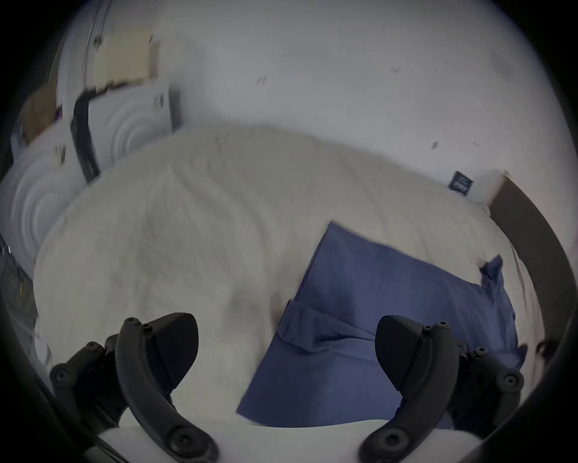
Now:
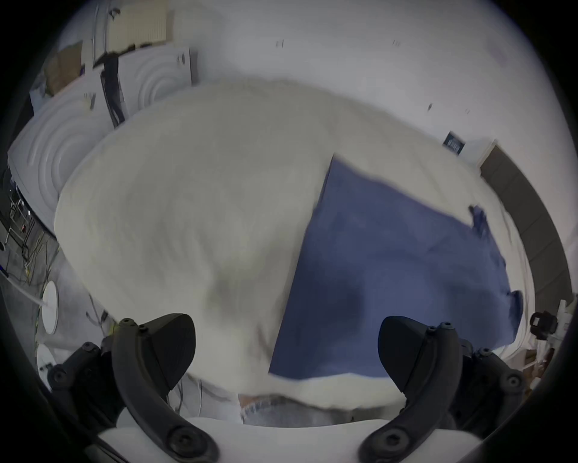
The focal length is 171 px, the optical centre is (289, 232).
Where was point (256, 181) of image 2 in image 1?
hidden
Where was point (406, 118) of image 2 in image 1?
[409, 158]
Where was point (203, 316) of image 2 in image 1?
out of view
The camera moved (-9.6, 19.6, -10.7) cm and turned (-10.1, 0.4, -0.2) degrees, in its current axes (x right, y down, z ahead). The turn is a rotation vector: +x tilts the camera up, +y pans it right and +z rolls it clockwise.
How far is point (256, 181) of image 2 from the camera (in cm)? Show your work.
In image 1: hidden, so can't triangulate
Estimated depth ≈ 25.1 cm
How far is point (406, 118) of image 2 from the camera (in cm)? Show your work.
In image 1: (409, 158)
Lens distortion: too large to triangulate
Estimated depth ≈ 75.6 cm
